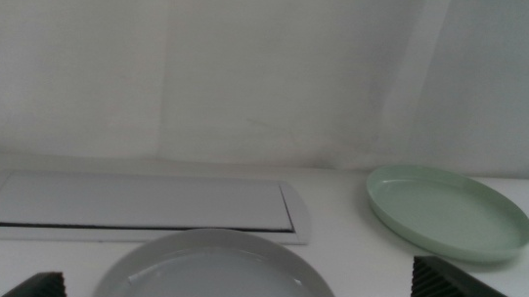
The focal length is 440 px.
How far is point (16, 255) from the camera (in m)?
0.37
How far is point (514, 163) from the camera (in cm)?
65.8
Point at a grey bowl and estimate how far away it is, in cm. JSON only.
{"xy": [206, 270], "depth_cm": 37.7}
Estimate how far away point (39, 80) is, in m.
0.49
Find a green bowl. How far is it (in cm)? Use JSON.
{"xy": [448, 211], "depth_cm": 51.5}
